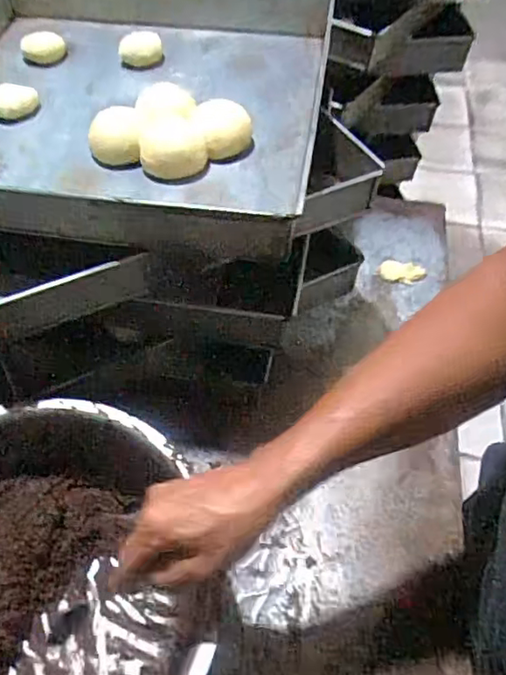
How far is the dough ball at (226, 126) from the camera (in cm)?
65.2
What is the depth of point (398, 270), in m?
0.848
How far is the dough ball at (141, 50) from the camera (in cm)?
76.6
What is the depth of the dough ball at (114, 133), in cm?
64.1
